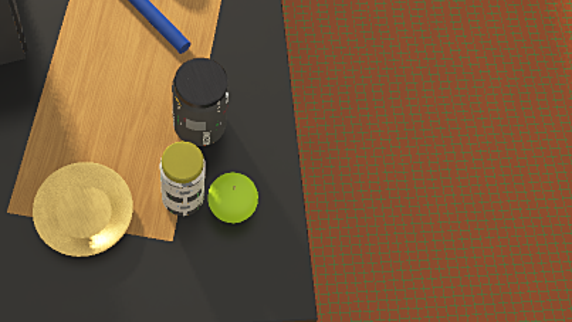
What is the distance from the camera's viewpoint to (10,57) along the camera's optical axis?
1.413 meters

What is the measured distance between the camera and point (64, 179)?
53.10 inches

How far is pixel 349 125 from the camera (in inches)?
92.62

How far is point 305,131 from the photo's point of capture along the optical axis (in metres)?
2.334

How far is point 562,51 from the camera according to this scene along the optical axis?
2501mm

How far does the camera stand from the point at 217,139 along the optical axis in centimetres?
140.5

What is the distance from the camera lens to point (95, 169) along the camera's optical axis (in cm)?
135.6

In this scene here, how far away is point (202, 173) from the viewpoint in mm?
1255

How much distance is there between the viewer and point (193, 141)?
138.2 cm

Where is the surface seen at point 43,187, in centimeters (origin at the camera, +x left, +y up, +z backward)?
(35.6, -4.0, -133.4)

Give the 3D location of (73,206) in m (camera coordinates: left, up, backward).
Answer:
(0.314, -0.067, -1.343)
